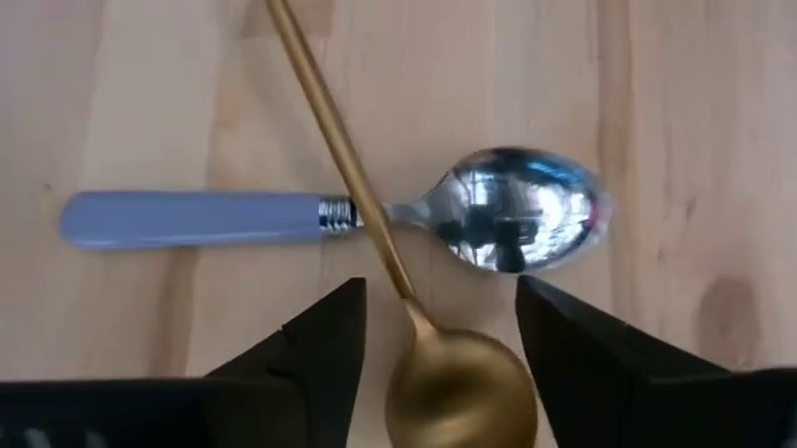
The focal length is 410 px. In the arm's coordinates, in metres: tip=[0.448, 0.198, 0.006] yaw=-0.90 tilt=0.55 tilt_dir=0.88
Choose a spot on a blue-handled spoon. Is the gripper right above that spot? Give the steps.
Blue-handled spoon: at (198, 218)
Where the gripper would land: (445, 293)
Gap right in the image ≈ -0.071 m
Gap up in the image ≈ 0.021 m
Image right, in the arm's axes = (cos(yaw), sin(yaw)) = (cos(-0.90), sin(-0.90)) = (0.622, -0.783)
Image up, in the arm's axes = (-sin(yaw), cos(yaw)) = (0.783, 0.622)
Move = gap right × image right + gap up × image up = -0.071 × (0.622, -0.783) + 0.021 × (0.783, 0.622) = (-0.028, 0.069) m
New position = tip + move = (0.448, 0.198) + (-0.028, 0.069) = (0.420, 0.267) m
Length of the move = √((-0.028)² + 0.069²) = 0.074 m
Lined up (within 0.02 m)? 0.074 ≥ 0.02, so no
